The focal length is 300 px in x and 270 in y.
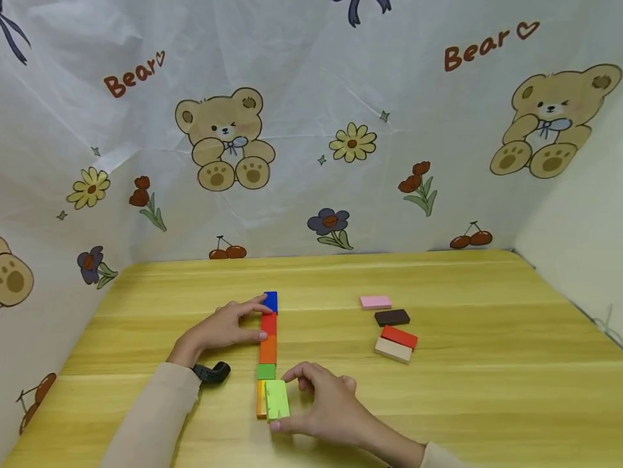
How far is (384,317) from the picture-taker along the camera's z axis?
24.56 inches

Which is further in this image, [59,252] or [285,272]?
[285,272]

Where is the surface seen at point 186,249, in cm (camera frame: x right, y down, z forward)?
(-32.1, 4.4, 74.5)

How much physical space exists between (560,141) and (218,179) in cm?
67.9

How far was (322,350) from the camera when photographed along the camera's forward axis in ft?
1.909

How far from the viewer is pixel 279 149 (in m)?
0.621

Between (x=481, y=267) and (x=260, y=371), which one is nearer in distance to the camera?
(x=260, y=371)

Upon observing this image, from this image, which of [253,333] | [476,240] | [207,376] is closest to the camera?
[207,376]

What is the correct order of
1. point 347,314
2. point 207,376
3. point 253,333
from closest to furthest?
point 207,376
point 253,333
point 347,314

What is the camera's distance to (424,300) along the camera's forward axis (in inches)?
26.81

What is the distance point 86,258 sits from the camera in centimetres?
57.1

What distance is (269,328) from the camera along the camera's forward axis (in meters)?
0.593

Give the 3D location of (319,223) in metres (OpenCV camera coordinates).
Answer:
(0.016, -0.029, 0.729)

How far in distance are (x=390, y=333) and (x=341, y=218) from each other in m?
0.293

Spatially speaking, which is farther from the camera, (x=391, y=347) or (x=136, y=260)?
(x=136, y=260)

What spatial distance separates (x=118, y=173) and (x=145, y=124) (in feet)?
0.394

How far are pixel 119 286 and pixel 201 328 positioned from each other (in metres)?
0.308

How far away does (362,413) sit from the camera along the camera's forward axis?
1.296ft

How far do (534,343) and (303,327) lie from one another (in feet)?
1.384

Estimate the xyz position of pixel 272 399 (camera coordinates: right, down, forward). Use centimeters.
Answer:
(-5.6, 25.7, 42.5)

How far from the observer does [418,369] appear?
0.542m

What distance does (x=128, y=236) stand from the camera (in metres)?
0.693

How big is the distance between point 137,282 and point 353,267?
52.5 centimetres
